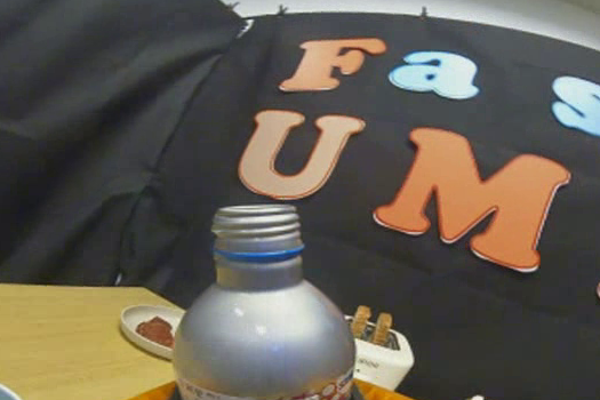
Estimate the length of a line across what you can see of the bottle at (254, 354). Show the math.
Real size ~ 5.7 cm
Edges: (175, 346), (352, 365)
Size in pixels = sqrt((352 - 175)**2 + (365 - 346)**2) = 178 px
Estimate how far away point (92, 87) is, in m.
0.688
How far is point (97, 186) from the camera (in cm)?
82.3
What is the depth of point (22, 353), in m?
0.374
